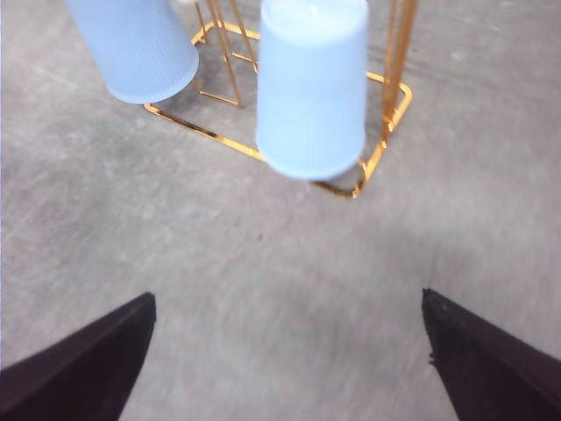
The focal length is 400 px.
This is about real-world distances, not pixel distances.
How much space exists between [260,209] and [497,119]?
8.48 inches

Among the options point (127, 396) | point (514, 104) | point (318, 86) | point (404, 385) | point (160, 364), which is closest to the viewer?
point (127, 396)

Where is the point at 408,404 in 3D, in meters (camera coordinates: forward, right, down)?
(0.251, 0.076, 0.123)

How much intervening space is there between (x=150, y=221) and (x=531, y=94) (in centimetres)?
34.6

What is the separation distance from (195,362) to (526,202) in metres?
0.271

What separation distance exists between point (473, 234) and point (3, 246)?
37.9 centimetres

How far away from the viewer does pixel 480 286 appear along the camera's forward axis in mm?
280

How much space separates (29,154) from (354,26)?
1.074ft

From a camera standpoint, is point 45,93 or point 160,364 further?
point 45,93

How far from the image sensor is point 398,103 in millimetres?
358

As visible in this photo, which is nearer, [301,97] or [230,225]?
[301,97]

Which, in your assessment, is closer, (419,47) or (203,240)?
(203,240)

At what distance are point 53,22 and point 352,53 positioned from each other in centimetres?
41.2

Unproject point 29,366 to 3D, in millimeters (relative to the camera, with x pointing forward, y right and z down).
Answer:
(81, -53, 32)

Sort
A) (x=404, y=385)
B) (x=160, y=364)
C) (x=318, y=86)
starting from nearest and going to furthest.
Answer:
(x=318, y=86)
(x=404, y=385)
(x=160, y=364)

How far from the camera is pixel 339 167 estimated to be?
0.921 feet

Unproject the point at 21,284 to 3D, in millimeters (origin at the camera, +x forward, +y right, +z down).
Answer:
(316, -211, 60)

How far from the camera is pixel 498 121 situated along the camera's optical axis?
339mm

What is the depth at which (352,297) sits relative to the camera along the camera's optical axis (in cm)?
28.5

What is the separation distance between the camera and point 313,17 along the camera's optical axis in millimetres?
209

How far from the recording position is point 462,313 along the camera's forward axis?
10.8 centimetres

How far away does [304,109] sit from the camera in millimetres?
238

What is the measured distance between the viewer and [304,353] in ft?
0.889
